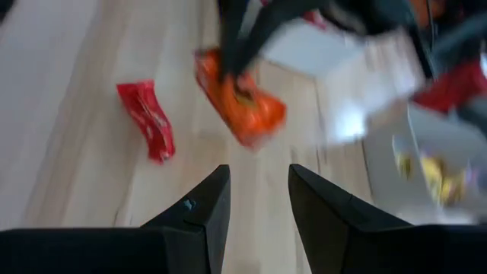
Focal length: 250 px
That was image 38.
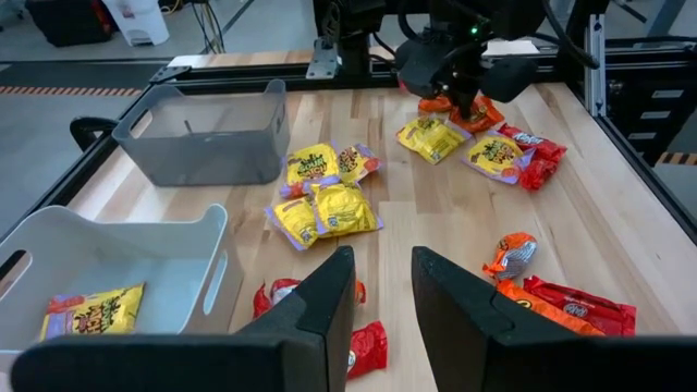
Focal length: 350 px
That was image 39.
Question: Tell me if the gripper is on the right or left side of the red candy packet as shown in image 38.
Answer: right

